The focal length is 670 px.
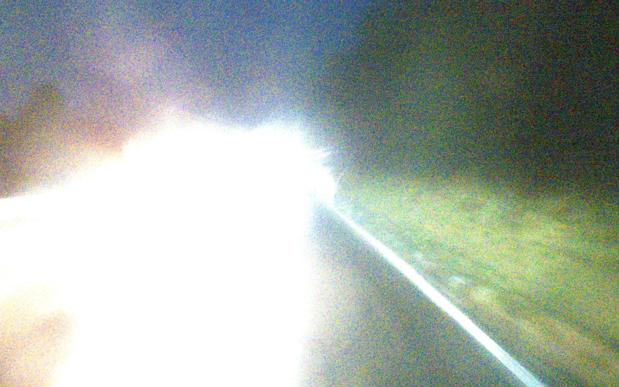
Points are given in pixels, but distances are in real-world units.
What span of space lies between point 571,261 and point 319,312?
4.05 metres

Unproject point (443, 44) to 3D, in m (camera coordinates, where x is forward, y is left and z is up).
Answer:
(28.30, -5.70, 6.03)

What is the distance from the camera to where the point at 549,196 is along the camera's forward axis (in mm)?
13400

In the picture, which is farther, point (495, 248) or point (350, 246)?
point (350, 246)

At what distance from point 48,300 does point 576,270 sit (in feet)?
21.3

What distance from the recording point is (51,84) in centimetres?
1805

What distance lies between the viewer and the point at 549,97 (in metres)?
17.3

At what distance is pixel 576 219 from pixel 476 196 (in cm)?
671

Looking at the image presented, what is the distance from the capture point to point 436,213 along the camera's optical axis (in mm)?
19145

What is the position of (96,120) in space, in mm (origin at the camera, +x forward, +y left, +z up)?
(22155, 7058, 2305)

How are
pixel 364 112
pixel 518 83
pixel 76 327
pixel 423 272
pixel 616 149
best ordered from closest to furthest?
pixel 76 327, pixel 423 272, pixel 616 149, pixel 518 83, pixel 364 112

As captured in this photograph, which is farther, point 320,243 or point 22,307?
point 320,243

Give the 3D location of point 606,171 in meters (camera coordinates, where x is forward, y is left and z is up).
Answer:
(11.98, -5.34, 0.37)

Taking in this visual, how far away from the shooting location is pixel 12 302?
7.71m

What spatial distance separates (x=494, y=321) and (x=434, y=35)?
2337cm

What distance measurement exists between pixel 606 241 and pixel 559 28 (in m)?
8.07

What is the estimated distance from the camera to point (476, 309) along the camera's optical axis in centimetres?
753

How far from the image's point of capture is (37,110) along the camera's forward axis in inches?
697

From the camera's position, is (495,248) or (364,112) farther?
(364,112)

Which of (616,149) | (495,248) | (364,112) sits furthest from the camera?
(364,112)

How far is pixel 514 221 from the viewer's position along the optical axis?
13.4m

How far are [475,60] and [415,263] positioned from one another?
14.2m

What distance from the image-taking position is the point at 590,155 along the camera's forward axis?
560 inches
